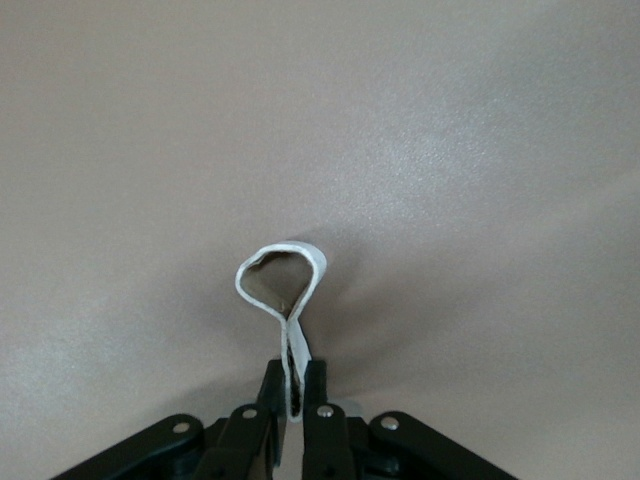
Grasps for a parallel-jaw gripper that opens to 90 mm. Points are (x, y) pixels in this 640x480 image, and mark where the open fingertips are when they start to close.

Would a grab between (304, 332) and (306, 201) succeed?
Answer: Yes

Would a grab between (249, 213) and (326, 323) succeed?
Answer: Yes

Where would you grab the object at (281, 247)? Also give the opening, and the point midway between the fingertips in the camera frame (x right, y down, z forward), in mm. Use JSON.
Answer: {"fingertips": [[247, 229], [334, 296]], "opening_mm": 45, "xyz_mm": [-13, 9, 158]}

